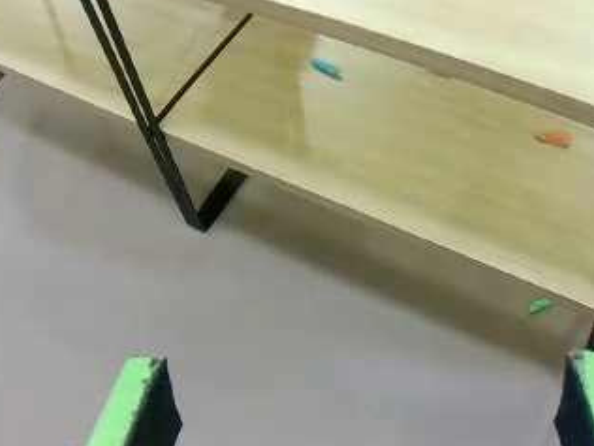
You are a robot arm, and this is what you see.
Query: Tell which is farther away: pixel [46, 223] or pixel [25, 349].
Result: pixel [46, 223]
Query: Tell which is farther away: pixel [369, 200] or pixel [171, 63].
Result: pixel [171, 63]
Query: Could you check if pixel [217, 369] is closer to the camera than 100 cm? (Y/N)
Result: Y
